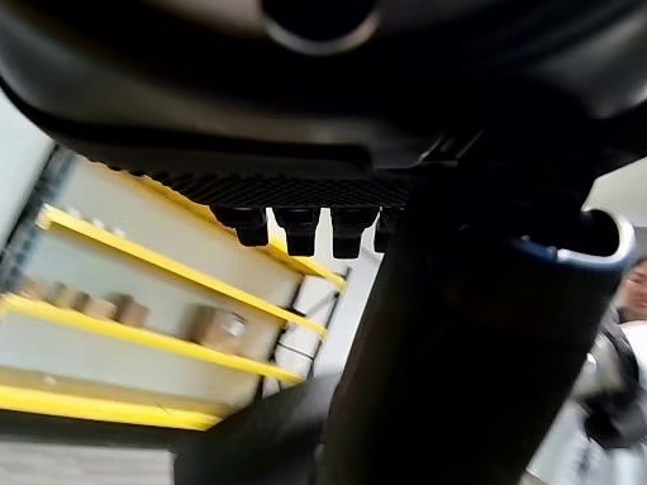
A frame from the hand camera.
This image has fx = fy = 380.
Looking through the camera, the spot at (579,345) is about 0.061 m away.
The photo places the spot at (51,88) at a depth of 0.059 m.
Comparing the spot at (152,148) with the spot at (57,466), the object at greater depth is the spot at (57,466).
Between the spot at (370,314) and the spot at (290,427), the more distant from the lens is the spot at (290,427).
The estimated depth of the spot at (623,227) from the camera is 0.066 m.
